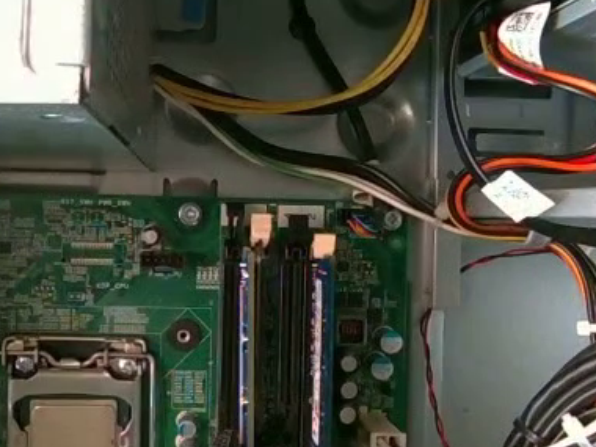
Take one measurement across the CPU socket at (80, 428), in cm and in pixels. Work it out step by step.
Physical span: about 5.0 cm
Edges: (8, 428), (151, 428)
Span in pixels = 151 - 8 = 143 px
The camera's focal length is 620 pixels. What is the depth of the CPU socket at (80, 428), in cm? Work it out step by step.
Depth = focal length * physical span / span in pixels = 620 * 5.0 / 143 = 21.7 cm
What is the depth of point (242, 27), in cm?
23.2
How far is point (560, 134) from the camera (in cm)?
23.1
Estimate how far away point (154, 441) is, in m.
0.22
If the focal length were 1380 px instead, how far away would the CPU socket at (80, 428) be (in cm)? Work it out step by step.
Depth = focal length * physical span / span in pixels = 1380 * 5.0 / 143 = 48.3 cm
